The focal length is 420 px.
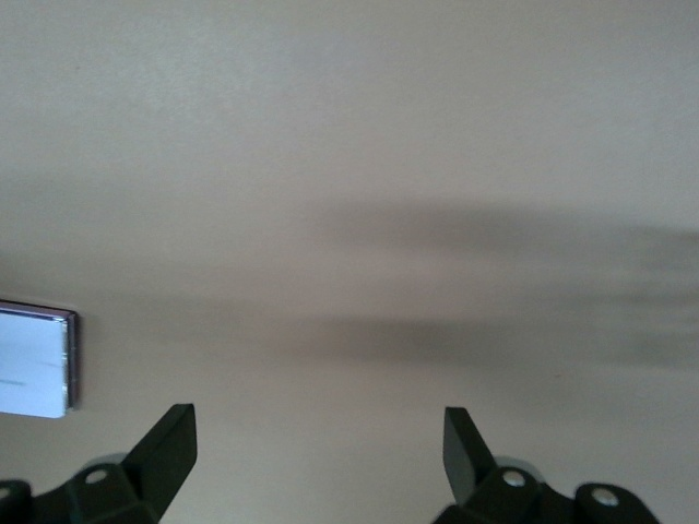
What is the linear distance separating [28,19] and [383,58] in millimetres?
221

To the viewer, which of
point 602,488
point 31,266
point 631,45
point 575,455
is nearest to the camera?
point 602,488

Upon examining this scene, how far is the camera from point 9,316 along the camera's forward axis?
0.993 ft

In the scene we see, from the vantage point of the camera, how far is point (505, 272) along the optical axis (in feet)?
0.974

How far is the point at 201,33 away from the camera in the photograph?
0.854 ft

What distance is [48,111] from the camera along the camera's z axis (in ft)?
0.904

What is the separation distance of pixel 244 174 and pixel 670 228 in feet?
0.956

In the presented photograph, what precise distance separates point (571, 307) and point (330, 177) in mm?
195

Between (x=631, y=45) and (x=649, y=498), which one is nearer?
(x=631, y=45)

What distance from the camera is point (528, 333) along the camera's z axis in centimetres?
31.0

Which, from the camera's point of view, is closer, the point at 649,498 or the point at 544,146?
the point at 544,146

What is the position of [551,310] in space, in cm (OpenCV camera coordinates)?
(14.4, 3.4, 30.4)

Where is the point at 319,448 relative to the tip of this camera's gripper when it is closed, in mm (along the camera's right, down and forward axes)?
(-16, 91, 180)

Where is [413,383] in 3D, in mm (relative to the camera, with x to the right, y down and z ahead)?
(47, 92, 324)

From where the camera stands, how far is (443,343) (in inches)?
12.34

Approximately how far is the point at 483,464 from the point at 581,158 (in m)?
0.232

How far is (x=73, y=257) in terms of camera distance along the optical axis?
0.303 meters

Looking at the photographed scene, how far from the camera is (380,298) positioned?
305 millimetres

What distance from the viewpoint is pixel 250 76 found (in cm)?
26.7

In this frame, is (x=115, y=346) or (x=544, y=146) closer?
(x=544, y=146)

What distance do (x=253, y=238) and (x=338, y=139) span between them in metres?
0.089

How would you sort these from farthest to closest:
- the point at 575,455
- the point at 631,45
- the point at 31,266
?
the point at 575,455 > the point at 31,266 > the point at 631,45

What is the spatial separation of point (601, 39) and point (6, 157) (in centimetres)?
39.4

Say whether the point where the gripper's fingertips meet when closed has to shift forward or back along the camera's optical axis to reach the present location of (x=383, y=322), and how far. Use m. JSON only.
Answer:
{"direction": "forward", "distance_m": 0.147}

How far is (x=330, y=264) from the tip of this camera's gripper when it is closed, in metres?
0.148

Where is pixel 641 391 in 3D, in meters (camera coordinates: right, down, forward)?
(0.221, 0.098, 0.320)

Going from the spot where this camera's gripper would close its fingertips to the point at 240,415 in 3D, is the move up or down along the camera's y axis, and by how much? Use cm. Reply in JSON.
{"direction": "down", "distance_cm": 6.2}
